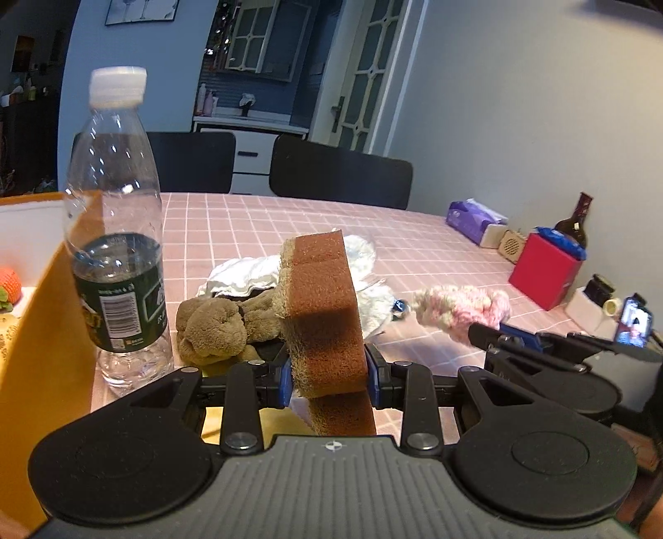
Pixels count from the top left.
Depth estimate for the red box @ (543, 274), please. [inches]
19.6
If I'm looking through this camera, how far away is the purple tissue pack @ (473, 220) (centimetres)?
72.2
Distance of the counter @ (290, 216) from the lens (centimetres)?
57.8
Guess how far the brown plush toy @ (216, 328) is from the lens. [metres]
0.200
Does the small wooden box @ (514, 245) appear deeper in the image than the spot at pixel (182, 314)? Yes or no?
yes
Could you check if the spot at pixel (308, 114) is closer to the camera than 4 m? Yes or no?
yes
